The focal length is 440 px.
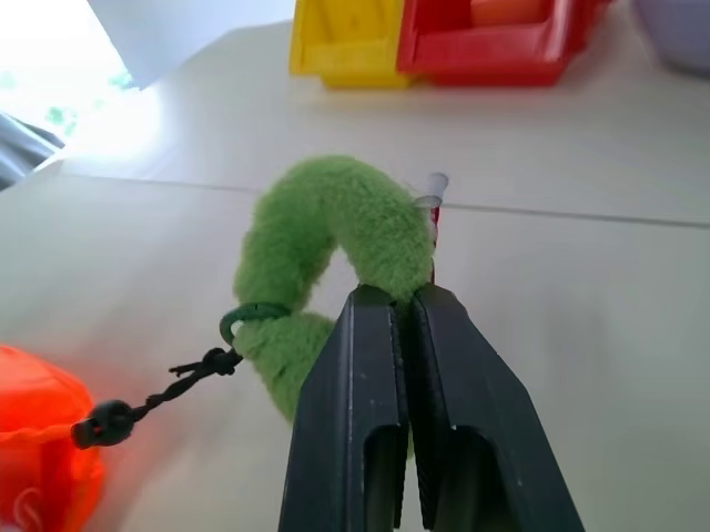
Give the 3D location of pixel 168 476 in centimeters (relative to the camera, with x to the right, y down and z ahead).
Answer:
(-7.9, 9.2, 18.9)

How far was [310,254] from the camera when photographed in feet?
0.372

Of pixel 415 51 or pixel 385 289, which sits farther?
pixel 415 51

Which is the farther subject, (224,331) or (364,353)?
(224,331)

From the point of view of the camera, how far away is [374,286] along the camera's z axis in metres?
0.092

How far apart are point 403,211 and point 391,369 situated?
0.132ft

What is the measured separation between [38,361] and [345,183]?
20.3cm

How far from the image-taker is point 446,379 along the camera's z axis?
0.064 m

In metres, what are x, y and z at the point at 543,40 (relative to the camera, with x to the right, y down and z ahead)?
(0.127, -0.148, 0.286)

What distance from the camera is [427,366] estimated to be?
6.8 centimetres

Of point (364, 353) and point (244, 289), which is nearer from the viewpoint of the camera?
point (364, 353)

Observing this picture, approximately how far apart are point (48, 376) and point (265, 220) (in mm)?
161

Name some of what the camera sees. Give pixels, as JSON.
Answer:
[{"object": "fuzzy green ring", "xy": [321, 248]}]

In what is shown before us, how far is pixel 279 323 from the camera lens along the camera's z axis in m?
0.108

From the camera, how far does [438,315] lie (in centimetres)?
7.8

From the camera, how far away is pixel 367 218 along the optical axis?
0.314ft

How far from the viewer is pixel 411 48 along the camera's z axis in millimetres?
336

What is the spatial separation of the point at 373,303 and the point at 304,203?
0.036 m
